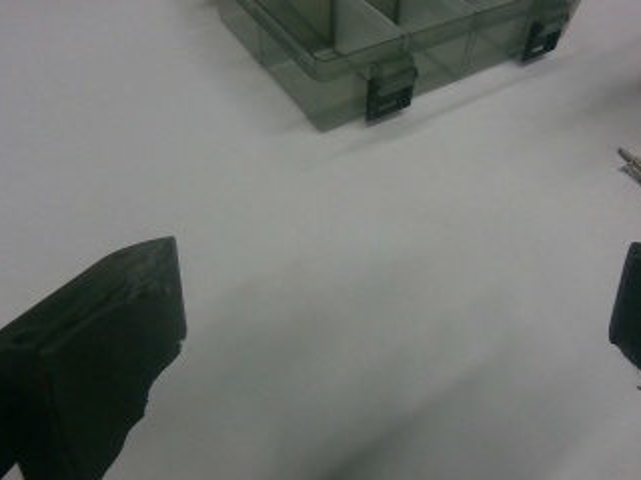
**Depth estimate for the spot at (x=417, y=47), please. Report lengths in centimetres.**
approximately 21 cm

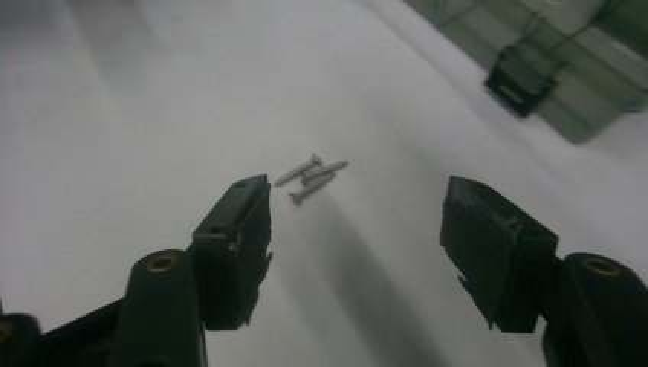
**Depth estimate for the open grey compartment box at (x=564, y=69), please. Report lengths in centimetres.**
approximately 13 cm

